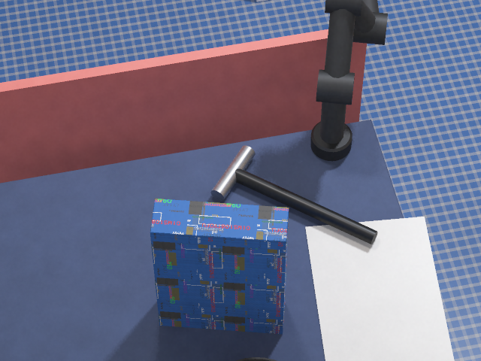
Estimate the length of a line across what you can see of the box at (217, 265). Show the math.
Real span ≈ 20.2 cm
Opposite edges: (153, 262), (285, 270)
Span in pixels = √((285 − 153)² + (270 − 262)²) = 132 px
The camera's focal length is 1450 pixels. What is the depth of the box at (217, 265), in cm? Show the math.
Depth = focal length × real span / span in pixels = 1450 × 20.2 / 132 = 221.9 cm
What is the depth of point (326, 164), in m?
2.570
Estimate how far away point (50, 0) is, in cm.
402.0
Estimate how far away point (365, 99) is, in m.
3.814
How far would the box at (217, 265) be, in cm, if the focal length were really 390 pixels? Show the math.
Depth = focal length × real span / span in pixels = 390 × 20.2 / 132 = 59.7 cm
